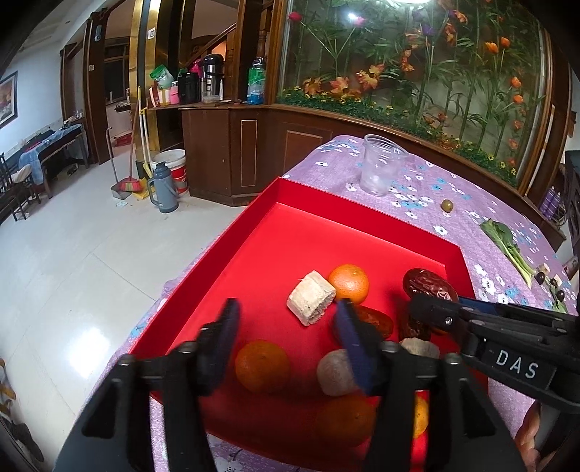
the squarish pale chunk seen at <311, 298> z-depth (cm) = 14.1
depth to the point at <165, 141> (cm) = 159.7
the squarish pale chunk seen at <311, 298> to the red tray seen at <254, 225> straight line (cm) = 10.5
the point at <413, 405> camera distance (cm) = 4.4
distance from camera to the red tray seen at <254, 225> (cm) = 21.7
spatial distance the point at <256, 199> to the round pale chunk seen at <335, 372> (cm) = 16.0
